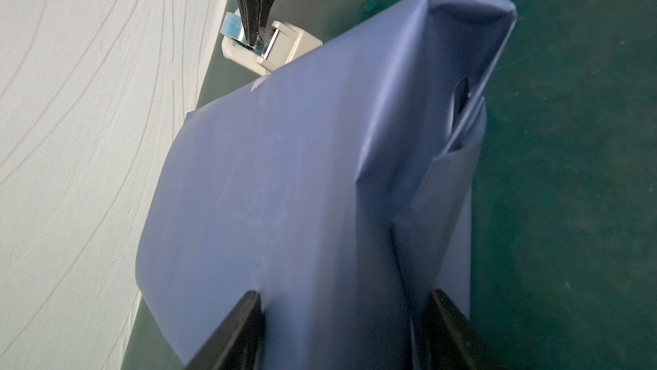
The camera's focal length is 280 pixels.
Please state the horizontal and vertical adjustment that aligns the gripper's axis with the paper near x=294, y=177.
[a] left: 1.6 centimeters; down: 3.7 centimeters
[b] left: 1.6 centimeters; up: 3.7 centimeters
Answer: [b]
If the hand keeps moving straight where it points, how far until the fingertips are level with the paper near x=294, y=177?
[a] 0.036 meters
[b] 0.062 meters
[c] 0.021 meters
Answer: [c]
